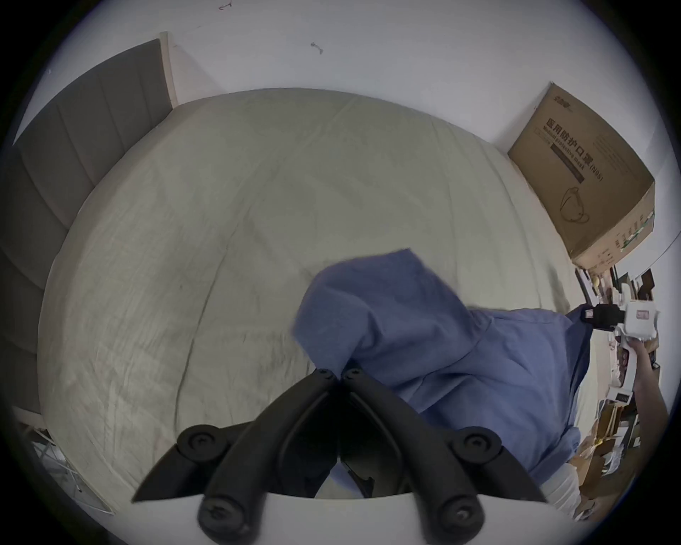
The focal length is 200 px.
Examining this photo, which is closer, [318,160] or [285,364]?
[285,364]

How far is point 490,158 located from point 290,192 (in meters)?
0.677

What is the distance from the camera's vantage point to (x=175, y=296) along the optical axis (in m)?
0.168

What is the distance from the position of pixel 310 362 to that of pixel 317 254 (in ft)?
0.359

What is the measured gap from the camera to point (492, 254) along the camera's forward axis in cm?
26.5

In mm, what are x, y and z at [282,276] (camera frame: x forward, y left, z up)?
(197, 58, -3)

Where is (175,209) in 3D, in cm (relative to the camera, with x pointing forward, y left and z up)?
(21.3, 23.6, 9.1)

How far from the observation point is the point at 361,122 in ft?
1.284

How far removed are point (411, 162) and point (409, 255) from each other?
0.225 meters

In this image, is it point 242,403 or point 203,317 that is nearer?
point 242,403

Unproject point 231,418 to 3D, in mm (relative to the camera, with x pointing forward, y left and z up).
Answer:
(131, 98, -129)

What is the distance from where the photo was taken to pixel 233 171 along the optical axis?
25.5cm

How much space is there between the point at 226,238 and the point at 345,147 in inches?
10.31

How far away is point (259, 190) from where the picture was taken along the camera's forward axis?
0.244m

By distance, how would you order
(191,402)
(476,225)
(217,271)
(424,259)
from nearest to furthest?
(191,402) < (217,271) < (424,259) < (476,225)

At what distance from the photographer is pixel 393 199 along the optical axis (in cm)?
27.2

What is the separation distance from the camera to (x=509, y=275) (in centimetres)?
25.3

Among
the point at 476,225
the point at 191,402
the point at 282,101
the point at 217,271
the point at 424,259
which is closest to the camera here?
the point at 191,402

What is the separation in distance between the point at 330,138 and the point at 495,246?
356 millimetres

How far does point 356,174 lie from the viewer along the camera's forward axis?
0.938 ft

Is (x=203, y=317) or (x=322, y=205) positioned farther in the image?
(x=322, y=205)

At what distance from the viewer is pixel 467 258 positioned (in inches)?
9.79

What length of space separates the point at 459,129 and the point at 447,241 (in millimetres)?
668
